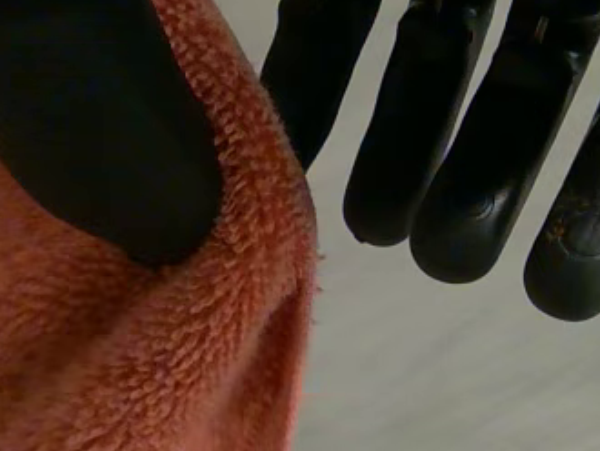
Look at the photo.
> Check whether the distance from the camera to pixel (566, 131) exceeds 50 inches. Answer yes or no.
no
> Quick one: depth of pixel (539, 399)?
Measured from the camera, pixel (539, 399) is 50.3 centimetres away.
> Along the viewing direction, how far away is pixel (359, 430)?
The camera sees pixel (359, 430) at a depth of 52.8 centimetres.
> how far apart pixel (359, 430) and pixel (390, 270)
A straight line from pixel (359, 430) to pixel (390, 270) would be 12.3 centimetres long.
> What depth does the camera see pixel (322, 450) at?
Pixel (322, 450) sits 53.2 centimetres from the camera.
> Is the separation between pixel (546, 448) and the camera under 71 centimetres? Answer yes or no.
yes
